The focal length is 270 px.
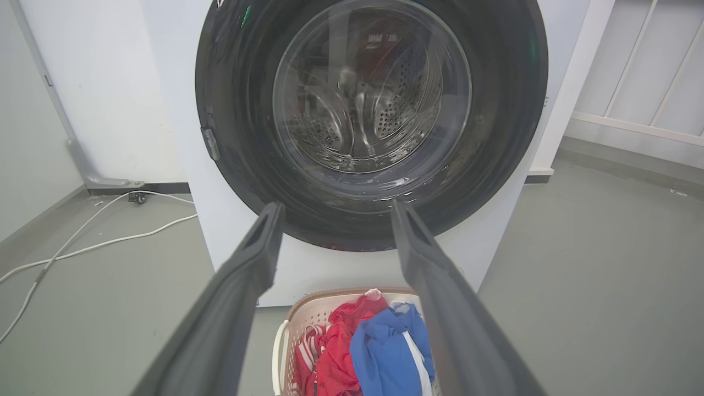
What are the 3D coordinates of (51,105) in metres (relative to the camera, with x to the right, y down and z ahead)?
(-1.005, -0.290, 0.851)

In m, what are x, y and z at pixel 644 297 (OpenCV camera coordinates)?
(0.818, 0.297, 0.702)

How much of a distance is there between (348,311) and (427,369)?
0.549 feet

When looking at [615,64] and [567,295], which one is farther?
[615,64]

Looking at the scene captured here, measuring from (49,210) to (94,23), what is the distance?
64.0cm

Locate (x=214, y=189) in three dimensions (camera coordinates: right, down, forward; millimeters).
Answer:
(-232, -3, 460)

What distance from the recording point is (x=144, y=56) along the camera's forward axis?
830mm

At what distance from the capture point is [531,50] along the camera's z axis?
1.138 feet

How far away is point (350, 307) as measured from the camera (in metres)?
0.530

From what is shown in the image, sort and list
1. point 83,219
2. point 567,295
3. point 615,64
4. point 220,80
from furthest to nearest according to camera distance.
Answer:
1. point 615,64
2. point 83,219
3. point 567,295
4. point 220,80

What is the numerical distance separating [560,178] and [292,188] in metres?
1.410

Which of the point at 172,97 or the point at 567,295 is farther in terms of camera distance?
the point at 567,295

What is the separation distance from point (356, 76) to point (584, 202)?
1.228 metres

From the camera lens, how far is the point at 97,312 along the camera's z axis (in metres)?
0.640

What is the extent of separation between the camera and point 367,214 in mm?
483

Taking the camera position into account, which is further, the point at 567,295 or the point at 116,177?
the point at 116,177

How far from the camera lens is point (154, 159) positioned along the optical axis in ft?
3.370

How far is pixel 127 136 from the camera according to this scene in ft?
3.173

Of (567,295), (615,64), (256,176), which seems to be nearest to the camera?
(256,176)

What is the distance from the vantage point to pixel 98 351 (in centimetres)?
56.2

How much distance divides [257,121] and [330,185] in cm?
16.6

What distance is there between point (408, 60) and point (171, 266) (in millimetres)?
830

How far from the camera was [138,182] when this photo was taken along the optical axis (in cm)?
105.5
